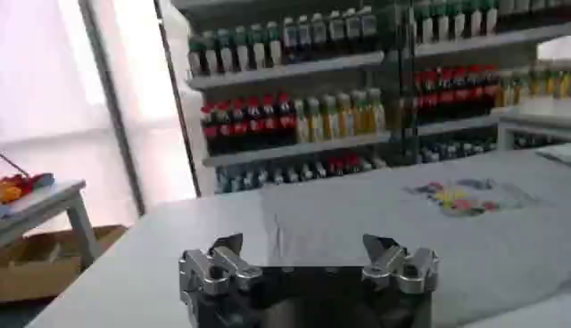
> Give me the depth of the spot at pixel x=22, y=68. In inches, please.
72 inches
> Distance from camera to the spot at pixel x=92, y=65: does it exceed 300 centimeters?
No
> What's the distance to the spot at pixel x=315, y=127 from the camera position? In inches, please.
54 inches
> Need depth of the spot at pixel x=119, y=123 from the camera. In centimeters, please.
189 centimeters
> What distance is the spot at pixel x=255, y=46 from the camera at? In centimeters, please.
129 centimeters
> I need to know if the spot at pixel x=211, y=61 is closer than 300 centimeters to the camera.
Yes
